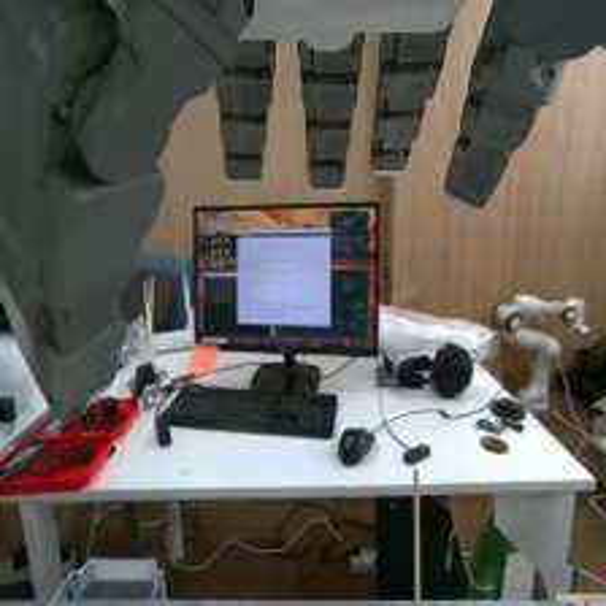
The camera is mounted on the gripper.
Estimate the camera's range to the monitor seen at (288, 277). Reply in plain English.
1.05 meters.
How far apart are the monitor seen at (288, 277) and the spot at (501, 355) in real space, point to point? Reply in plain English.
Close to 2.22 meters.
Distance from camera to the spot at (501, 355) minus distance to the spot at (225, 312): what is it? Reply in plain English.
The spot at (501, 355) is 1.59 meters farther back.
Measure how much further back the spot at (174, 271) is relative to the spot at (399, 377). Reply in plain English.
The spot at (174, 271) sits 1.28 meters further back.
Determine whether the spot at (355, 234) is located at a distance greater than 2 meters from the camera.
No.
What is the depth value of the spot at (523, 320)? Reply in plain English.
I'd estimate 2.54 meters.
